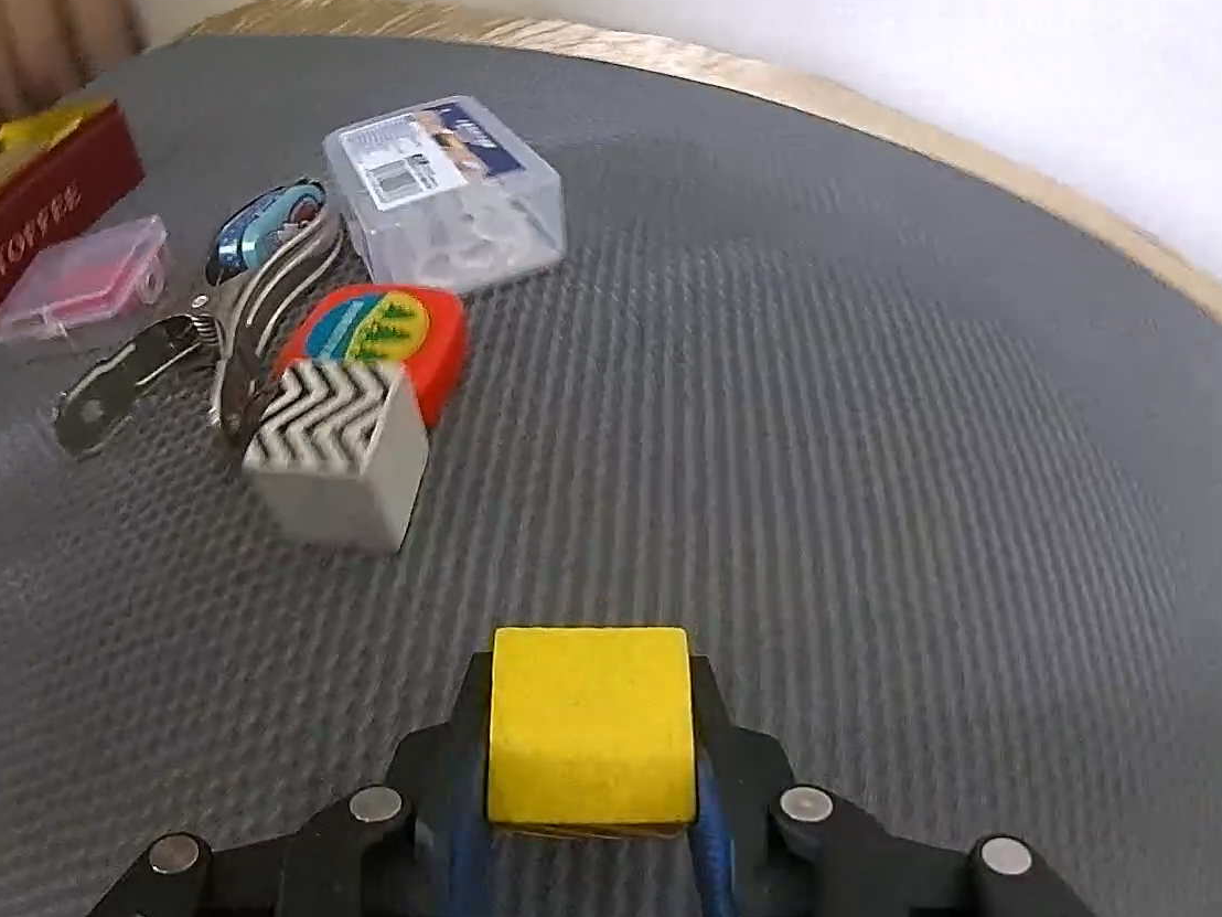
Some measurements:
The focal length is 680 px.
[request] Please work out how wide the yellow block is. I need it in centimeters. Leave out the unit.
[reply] 3.0
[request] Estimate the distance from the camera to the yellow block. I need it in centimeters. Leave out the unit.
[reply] 9.8
